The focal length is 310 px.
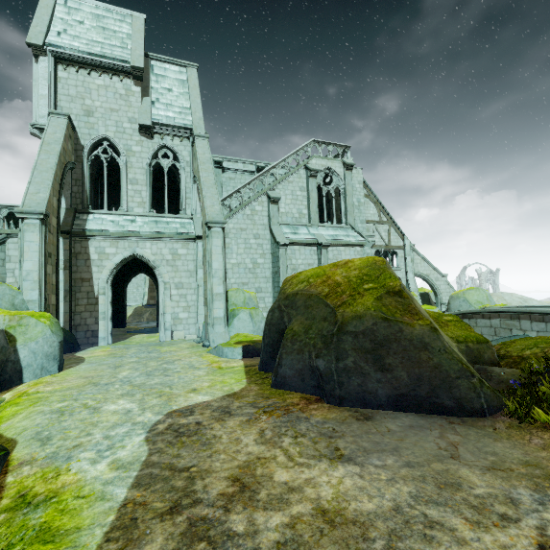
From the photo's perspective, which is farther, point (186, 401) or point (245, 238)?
point (245, 238)

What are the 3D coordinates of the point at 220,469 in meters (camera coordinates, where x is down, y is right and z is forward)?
(2.56, -0.72, 4.08)

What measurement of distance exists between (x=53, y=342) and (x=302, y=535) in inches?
400

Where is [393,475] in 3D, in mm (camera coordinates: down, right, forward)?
(2459, 1454, 3777)

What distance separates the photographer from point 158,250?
56.5 ft

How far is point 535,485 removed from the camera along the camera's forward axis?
346cm

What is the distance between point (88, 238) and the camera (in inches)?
630

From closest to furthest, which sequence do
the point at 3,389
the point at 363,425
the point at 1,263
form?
the point at 363,425
the point at 3,389
the point at 1,263

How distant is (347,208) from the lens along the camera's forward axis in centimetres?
2344

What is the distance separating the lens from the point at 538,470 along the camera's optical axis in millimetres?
3694

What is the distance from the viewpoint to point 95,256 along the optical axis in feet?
52.8

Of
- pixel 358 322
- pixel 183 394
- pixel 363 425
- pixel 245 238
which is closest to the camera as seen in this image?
pixel 363 425

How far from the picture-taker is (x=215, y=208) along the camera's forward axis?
1481 cm

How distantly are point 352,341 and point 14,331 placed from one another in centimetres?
1012

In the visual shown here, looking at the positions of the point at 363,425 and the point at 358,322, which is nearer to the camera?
the point at 363,425

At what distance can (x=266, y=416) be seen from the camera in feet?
19.0

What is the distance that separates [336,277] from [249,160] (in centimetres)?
1747

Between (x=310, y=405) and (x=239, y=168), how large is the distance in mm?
20376

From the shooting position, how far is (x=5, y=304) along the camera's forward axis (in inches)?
428

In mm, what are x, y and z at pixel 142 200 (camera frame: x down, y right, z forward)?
(-4347, -7643, 17816)

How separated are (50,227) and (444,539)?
49.7ft

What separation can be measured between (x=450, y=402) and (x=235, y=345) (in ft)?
24.7

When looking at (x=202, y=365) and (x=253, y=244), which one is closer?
(x=202, y=365)
